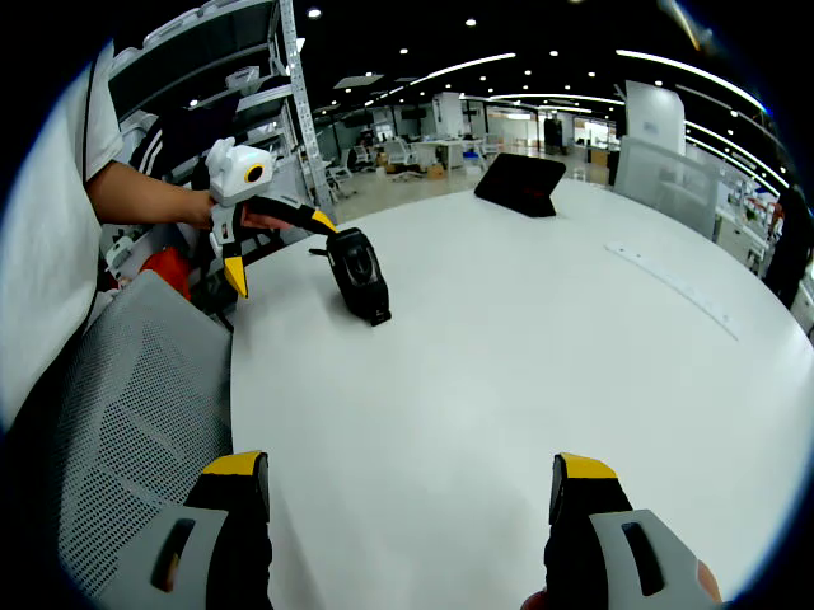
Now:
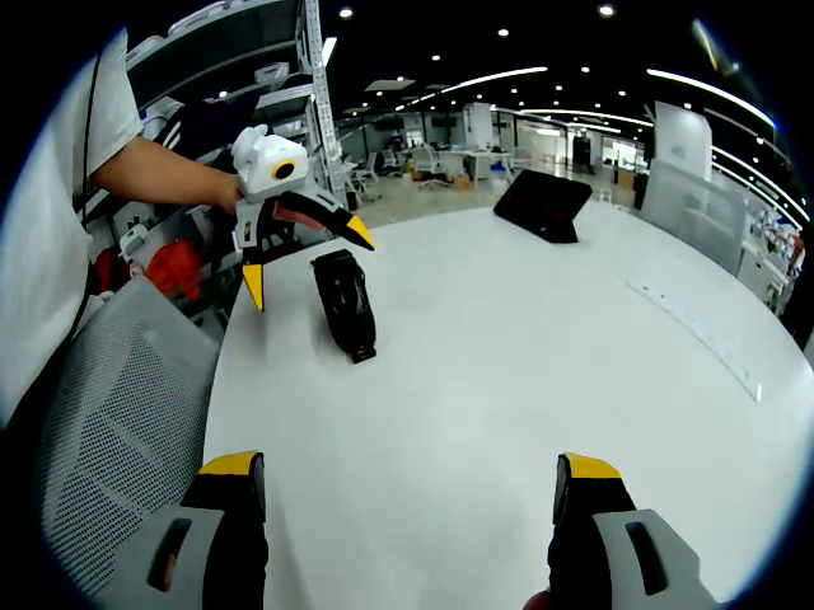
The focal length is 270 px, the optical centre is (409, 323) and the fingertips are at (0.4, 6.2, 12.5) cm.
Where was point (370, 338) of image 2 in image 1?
[385, 303]
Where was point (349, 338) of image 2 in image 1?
[364, 306]
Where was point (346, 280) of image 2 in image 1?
[361, 250]
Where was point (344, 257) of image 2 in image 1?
[353, 234]
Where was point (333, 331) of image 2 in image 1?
[348, 302]
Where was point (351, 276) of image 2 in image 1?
[365, 247]
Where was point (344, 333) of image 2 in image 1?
[359, 302]
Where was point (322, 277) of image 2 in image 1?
[335, 252]
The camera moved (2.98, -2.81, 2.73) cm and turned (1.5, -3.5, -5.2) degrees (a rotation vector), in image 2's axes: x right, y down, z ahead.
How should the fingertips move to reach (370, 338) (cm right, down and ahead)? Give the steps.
Same point in image 1: (385, 303)
Lens distortion: small
Corrected for the turn = (385, 303) rotated by (-1.5, 3.5, 5.2) degrees = (403, 309)
Parallax in x = 403 - 370 = 33 px
Pixels from centre = 403 - 409 = -6 px
Depth = (focal length · move right - pixels from centre · move ahead) / parallax = (270 · 2.98 - (-6) · 2.73) / 33 = (804.6 - (-16.38)) / 33 = 820.98 / 33 = 24.9 cm
Right of the camera ≈ -3.7 cm
Down from the camera ≈ 1.5 cm
Offset = (right, down, depth) - fingertips = (-3.7, 1.5, 24.9) - (0.4, 6.2, 12.5) = (-4.1, -4.7, 12.4) cm
Is that point where the fingertips would close? no
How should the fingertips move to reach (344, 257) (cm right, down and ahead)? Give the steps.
Same point in image 1: (353, 234)
Lens distortion: small
Corrected for the turn = (353, 234) rotated by (-1.5, 3.5, 5.2) degrees = (378, 239)
Parallax in x = 378 - 344 = 34 px
Pixels from centre = 378 - 409 = -31 px
Depth = (focal length · move right - pixels from centre · move ahead) / parallax = (270 · 2.98 - (-31) · 2.73) / 34 = (804.6 - (-84.63)) / 34 = 889.23 / 34 = 26.2 cm
Right of the camera ≈ -6.7 cm
Down from the camera ≈ -6.7 cm
Offset = (right, down, depth) - fingertips = (-6.7, -6.7, 26.2) - (0.4, 6.2, 12.5) = (-7.1, -12.9, 13.7) cm
Is that point where the fingertips would close? no
